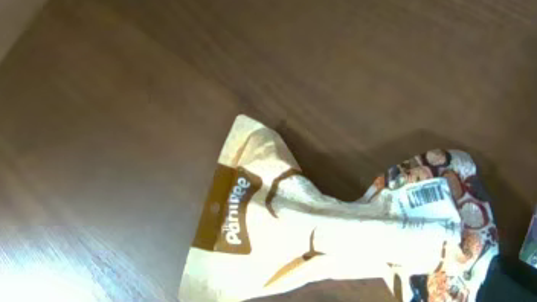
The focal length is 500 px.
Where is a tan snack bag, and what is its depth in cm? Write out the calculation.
Location: (284, 238)
Edge pixels: (205, 208), (493, 255)
Span in pixels = √((493 − 205)² + (255 − 208)²) = 292 px
True span ≈ 20.6 cm
Distance = focal length × true span ÷ span in pixels = 500 × 20.6 ÷ 292 = 35.3 cm
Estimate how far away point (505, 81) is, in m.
0.375
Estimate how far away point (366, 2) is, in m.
0.434
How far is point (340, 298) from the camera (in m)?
0.372
